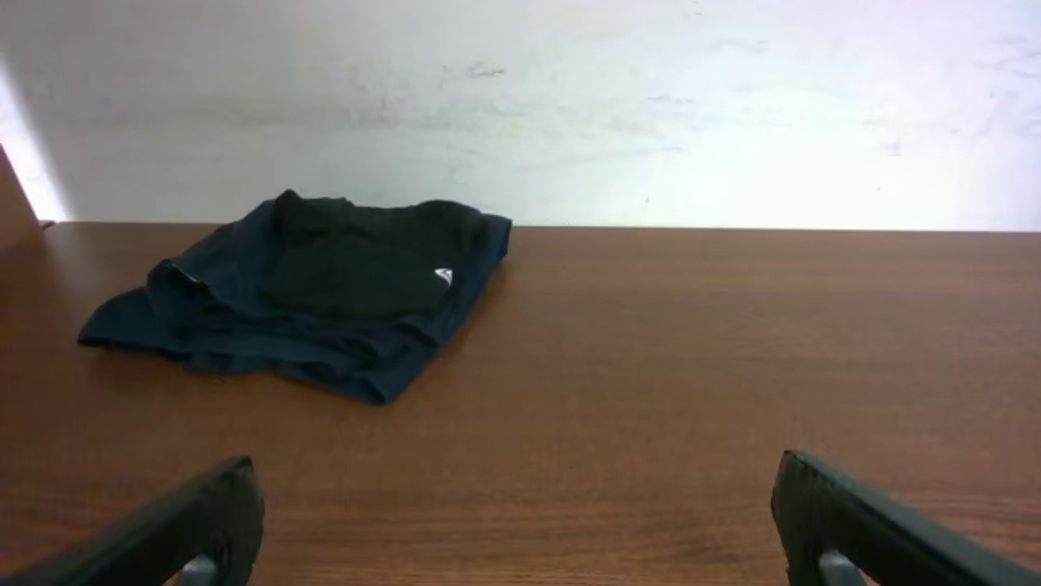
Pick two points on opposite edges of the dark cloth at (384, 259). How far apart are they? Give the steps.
True size ~ 14.9 cm
Edges: (281, 252), (459, 265)
Apparent size = sqrt((459 - 281)**2 + (265 - 252)**2) = 178 px
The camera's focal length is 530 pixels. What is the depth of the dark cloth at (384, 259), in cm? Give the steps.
Depth = focal length * true size / apparent size = 530 * 14.9 / 178 = 44.4 cm
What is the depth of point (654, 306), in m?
0.47
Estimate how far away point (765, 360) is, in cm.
40.2
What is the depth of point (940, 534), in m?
0.06
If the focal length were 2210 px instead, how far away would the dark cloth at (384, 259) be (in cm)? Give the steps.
Depth = focal length * true size / apparent size = 2210 * 14.9 / 178 = 185.0 cm
